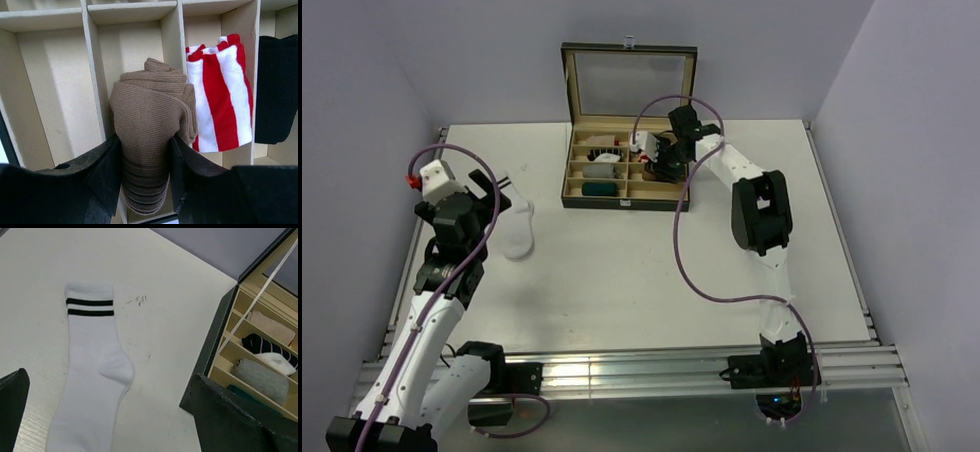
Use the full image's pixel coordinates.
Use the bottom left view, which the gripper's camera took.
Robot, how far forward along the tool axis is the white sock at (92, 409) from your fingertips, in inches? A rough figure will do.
4 in ahead.

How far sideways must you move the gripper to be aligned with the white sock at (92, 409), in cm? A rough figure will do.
3 cm left to line up with the white sock at (92, 409).

